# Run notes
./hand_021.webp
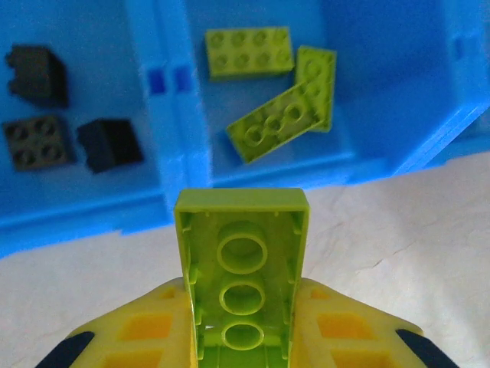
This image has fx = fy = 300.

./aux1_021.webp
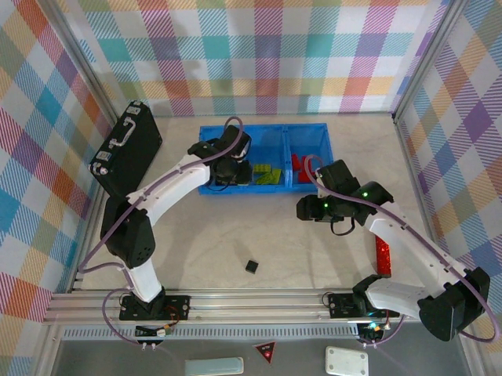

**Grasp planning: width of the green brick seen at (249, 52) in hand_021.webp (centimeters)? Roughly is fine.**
3

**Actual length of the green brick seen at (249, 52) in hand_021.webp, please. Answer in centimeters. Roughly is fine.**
7

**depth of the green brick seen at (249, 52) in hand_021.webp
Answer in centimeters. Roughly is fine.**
22

